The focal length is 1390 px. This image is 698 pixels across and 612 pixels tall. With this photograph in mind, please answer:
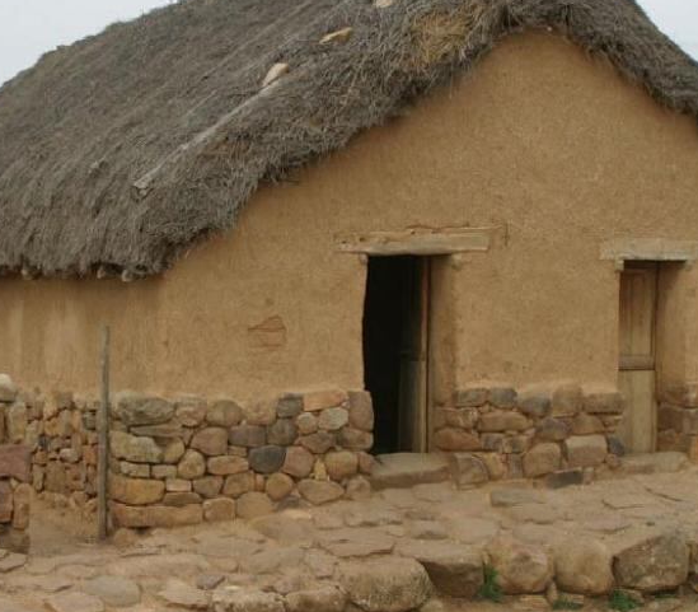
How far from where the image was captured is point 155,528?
9.48m

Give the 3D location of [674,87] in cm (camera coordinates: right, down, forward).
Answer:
(266, -179, 1150)

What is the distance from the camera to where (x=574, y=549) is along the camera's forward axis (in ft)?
29.9

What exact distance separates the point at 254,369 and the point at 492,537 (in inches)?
79.9

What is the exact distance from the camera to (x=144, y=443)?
9.50 metres

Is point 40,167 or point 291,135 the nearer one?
point 291,135

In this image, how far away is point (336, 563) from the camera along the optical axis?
28.7ft

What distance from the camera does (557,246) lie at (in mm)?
11169

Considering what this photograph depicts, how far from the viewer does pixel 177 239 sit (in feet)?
30.2

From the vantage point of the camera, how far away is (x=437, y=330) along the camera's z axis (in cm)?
1090

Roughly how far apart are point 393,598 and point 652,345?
472 centimetres

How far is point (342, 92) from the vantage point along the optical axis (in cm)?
985

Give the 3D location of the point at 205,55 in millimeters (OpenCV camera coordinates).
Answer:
(-1261, -2198, 12133)

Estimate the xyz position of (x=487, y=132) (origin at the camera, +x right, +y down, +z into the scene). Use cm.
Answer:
(107, -134, 1083)

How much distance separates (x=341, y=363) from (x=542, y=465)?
1.99 metres

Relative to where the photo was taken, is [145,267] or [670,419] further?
[670,419]

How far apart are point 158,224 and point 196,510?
202cm

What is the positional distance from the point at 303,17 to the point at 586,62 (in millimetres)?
2354

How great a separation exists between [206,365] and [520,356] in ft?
8.86

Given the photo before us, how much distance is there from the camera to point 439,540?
9.39 m

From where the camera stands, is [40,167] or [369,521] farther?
[40,167]
